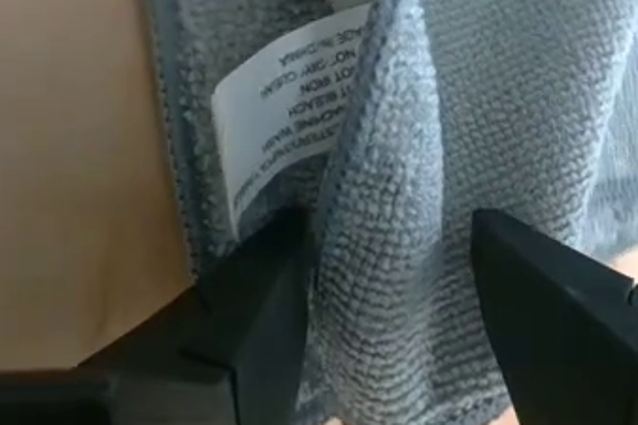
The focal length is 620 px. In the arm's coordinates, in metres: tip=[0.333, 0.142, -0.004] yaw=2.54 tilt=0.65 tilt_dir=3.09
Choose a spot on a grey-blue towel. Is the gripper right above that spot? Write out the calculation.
Grey-blue towel: pixel (397, 199)
Going straight down, the gripper lands at: (408, 238)
Gap right in the picture ≈ -0.011 m
Gap up in the picture ≈ 0.008 m
Picture right, in the arm's axes = (cos(yaw), sin(yaw)) = (cos(2.54), sin(2.54)) = (-0.824, 0.566)
Picture up, in the arm's axes = (-sin(yaw), cos(yaw)) = (-0.566, -0.824)
Move = gap right × picture right + gap up × picture up = -0.011 × (-0.824, 0.566) + 0.008 × (-0.566, -0.824) = (0.005, -0.013) m
New position = tip + move = (0.333, 0.142) + (0.005, -0.013) = (0.338, 0.129) m
Distance to move = √(0.005² + (-0.013)²) = 0.014 m
Lined up (within 0.02 m)? 0.014 < 0.02, so yes
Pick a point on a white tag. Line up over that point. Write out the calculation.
White tag: pixel (284, 102)
Going straight down, the gripper lands at: (408, 238)
Gap right in the picture ≈ -0.024 m
Gap up in the picture ≈ 0.024 m
Picture right, in the arm's axes = (cos(yaw), sin(yaw)) = (cos(2.54), sin(2.54)) = (-0.824, 0.566)
Picture up, in the arm's axes = (-sin(yaw), cos(yaw)) = (-0.566, -0.824)
Move = gap right × picture right + gap up × picture up = -0.024 × (-0.824, 0.566) + 0.024 × (-0.566, -0.824) = (0.006, -0.033) m
New position = tip + move = (0.333, 0.142) + (0.006, -0.033) = (0.339, 0.109) m
Distance to move = √(0.006² + (-0.033)²) = 0.034 m
Lined up before moving (within 0.02 m)? 0.034 ≥ 0.02, so no
